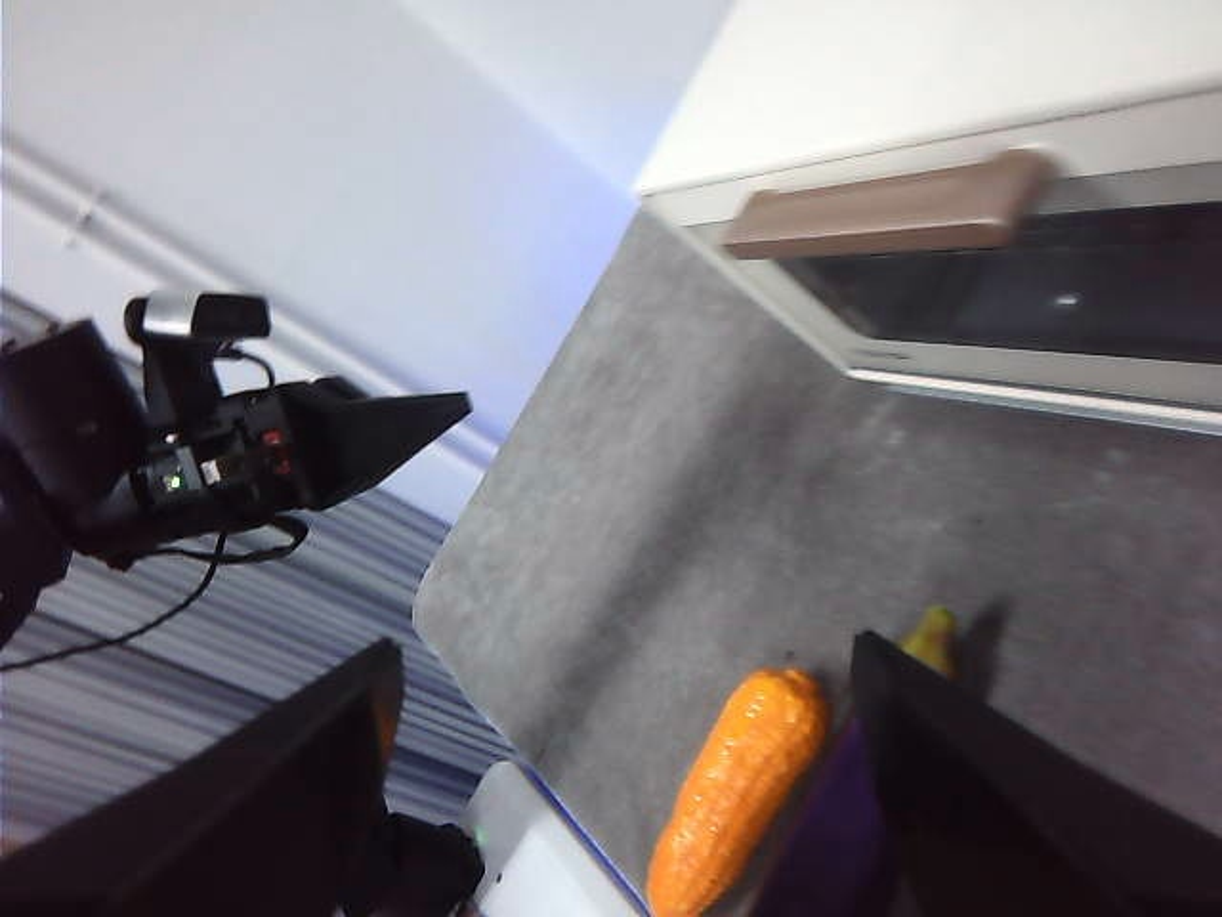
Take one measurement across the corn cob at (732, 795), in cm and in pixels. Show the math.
True span ≈ 4.5 cm
Edges: (691, 768), (774, 823)
Span in pixels = √((774 − 691)² + (823 − 768)²) = 100 px
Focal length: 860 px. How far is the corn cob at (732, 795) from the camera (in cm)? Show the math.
Distance = focal length × true span ÷ span in pixels = 860 × 4.5 ÷ 100 = 38.7 cm
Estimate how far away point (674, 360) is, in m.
0.719
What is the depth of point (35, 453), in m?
0.367
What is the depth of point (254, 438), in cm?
38.9
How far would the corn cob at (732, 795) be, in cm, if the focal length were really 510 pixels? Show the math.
Distance = focal length × true span ÷ span in pixels = 510 × 4.5 ÷ 100 = 22.9 cm
